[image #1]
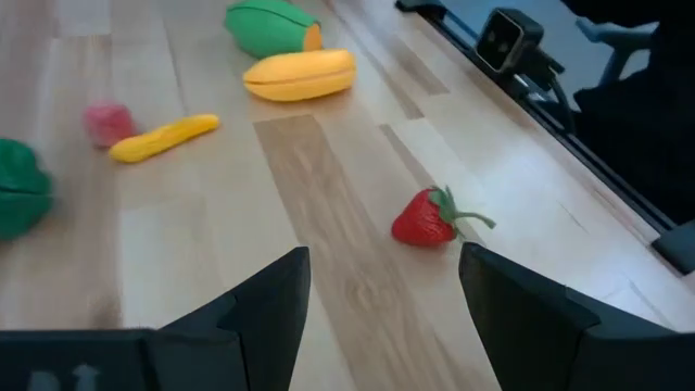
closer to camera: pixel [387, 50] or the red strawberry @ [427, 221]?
The red strawberry @ [427, 221] is in front.
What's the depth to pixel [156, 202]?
Looks like 198 millimetres.
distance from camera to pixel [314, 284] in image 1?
It's roughly 181 millimetres from the lens.
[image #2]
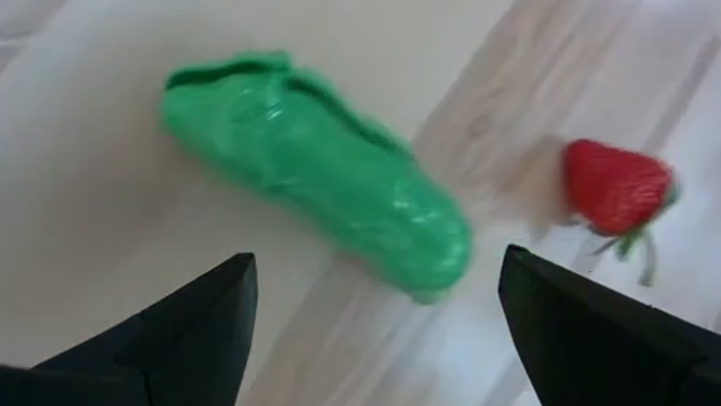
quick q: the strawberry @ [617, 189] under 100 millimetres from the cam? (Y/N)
N
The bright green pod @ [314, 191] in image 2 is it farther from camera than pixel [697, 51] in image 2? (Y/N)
N
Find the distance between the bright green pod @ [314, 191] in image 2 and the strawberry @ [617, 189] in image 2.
~109 millimetres
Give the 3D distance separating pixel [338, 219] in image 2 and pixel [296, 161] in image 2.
Around 18 millimetres.
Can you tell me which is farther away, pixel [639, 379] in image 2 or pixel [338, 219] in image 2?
That would be pixel [338, 219] in image 2.
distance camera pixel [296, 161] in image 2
Its depth is about 105 millimetres.
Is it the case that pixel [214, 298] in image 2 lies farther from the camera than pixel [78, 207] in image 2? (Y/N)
N
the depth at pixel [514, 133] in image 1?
288 millimetres.
